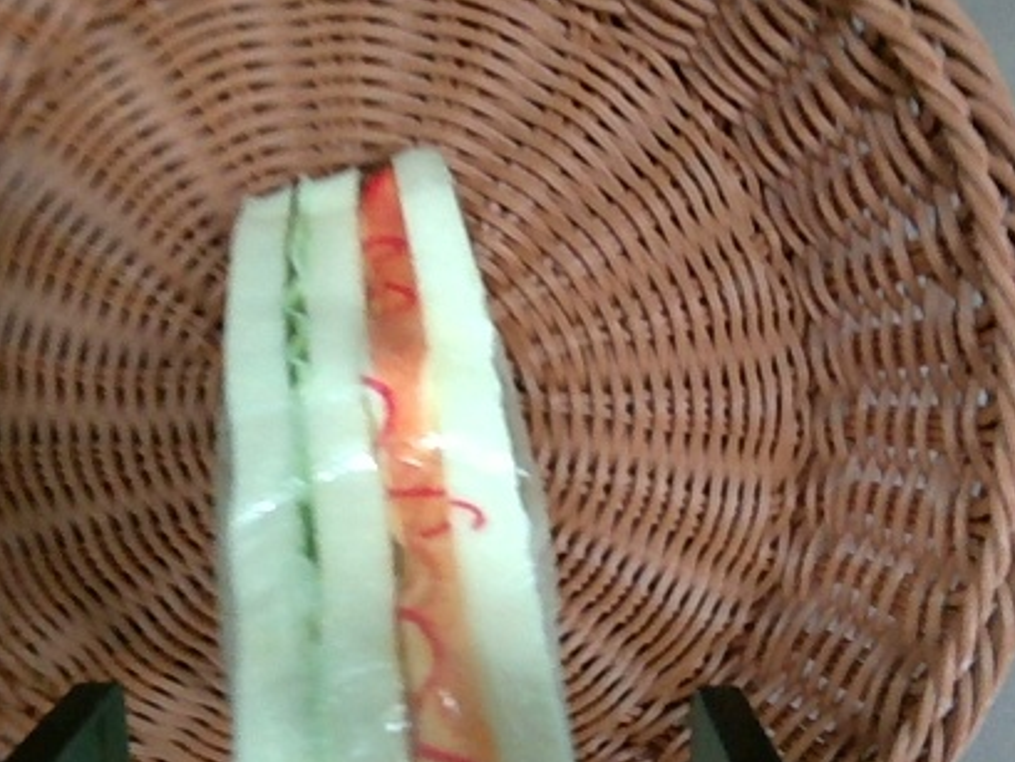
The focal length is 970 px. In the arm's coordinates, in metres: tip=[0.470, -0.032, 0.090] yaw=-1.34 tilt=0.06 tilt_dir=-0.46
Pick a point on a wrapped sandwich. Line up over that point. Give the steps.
Wrapped sandwich: pixel (395, 611)
Where the gripper would land: (416, 705)
Offset right in the picture ≈ -0.002 m
Offset up in the picture ≈ 0.021 m
Picture right, in the arm's axes = (cos(yaw), sin(yaw)) = (cos(-1.34), sin(-1.34)) = (0.229, -0.973)
Picture up, in the arm's axes = (-sin(yaw), cos(yaw)) = (0.973, 0.229)
Move = offset right * picture right + offset up * picture up = -0.002 * (0.229, -0.973) + 0.021 * (0.973, 0.229) = (0.020, 0.007) m
Goal = tip + move = (0.470, -0.032) + (0.020, 0.007) = (0.490, -0.025) m
Distance to move = sqrt(0.020^2 + 0.007^2) = 0.021 m
Lined up already (within 0.02 m)? 0.021 >= 0.02, so no
